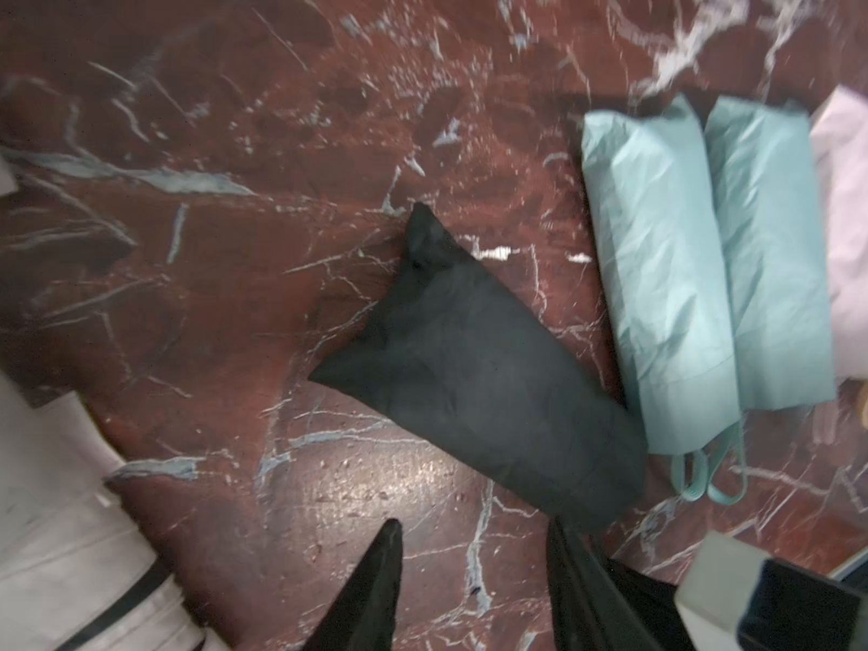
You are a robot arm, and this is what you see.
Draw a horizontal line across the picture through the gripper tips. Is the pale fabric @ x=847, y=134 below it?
No.

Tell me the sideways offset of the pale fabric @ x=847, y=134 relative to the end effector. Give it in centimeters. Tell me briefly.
My estimate is 23.0 centimeters right.

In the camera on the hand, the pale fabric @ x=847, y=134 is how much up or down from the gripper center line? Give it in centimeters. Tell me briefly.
8.5 centimeters up in the tool frame.

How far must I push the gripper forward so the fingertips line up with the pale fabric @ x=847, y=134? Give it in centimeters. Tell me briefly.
Approximately 18.8 centimeters.

